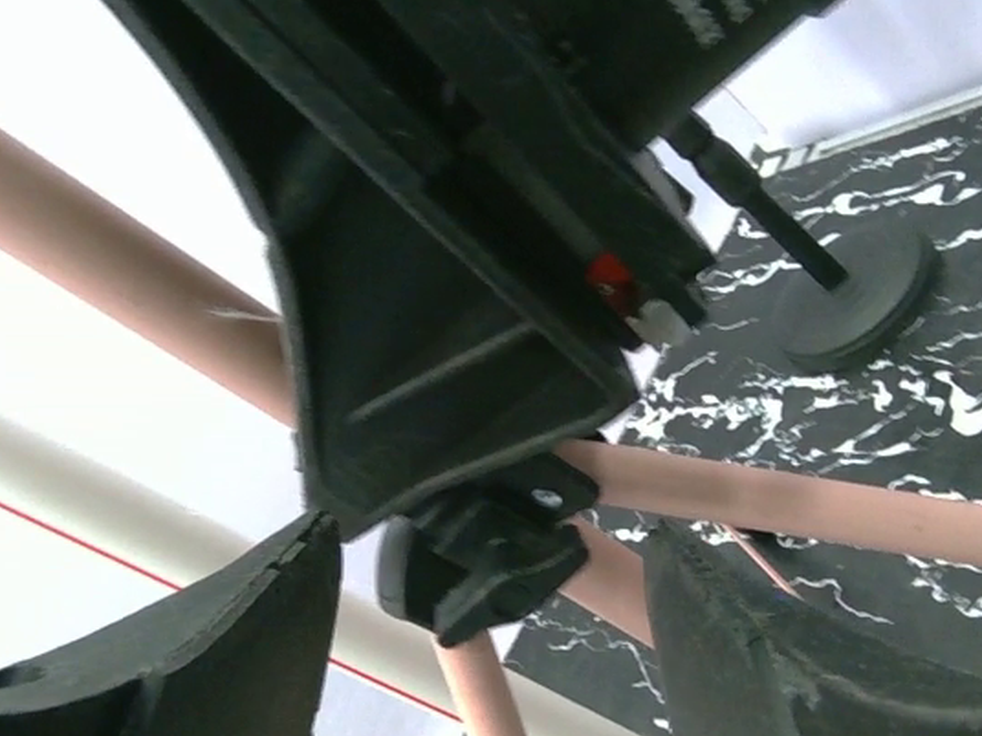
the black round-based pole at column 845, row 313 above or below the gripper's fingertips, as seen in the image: above
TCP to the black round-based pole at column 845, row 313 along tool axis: 28.6 centimetres
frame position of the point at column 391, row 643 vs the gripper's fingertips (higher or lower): lower
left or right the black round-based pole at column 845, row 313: right
